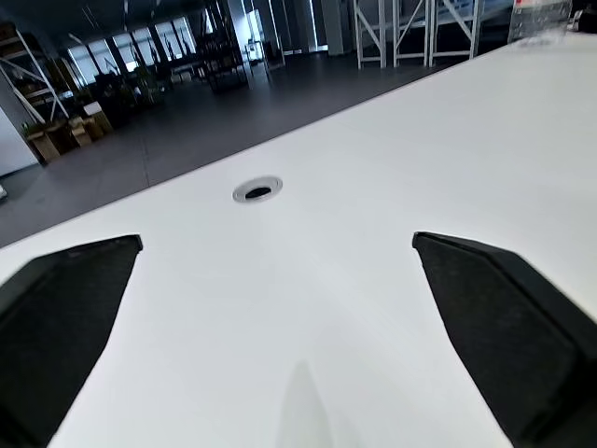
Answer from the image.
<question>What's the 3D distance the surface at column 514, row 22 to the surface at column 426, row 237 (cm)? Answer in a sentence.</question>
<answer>Going straight from the surface at column 514, row 22 to the surface at column 426, row 237 covers 76 cm.</answer>
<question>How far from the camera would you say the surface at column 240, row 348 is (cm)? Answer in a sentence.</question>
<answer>The estimated depth of the surface at column 240, row 348 from the camera is 17 cm.</answer>
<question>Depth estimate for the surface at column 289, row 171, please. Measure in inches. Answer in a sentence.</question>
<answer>Seen from the camera, the surface at column 289, row 171 lies at a depth of 15 in.</answer>
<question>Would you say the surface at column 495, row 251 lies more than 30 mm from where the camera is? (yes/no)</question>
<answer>Yes.</answer>
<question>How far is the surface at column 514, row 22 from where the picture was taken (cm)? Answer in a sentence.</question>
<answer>In this image, the depth of the surface at column 514, row 22 is roughly 57 cm.</answer>
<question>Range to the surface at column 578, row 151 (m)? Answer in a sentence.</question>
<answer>Along the camera's viewing axis, the surface at column 578, row 151 is 0.27 m out.</answer>
